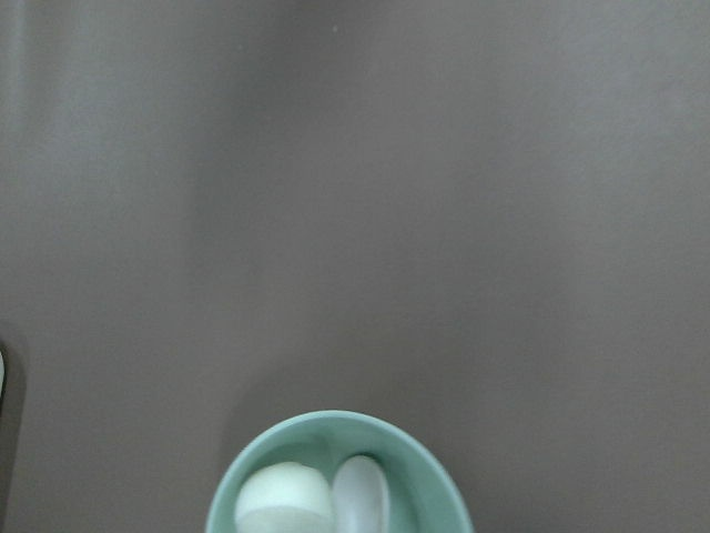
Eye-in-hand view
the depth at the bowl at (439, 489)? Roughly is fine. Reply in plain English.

Its depth is about 0.25 m.

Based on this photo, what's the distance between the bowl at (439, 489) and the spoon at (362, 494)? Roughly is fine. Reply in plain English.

Just about 0.07 m.

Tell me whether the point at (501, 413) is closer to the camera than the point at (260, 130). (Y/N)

Y

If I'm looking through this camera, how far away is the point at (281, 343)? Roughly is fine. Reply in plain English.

0.33 m from the camera.

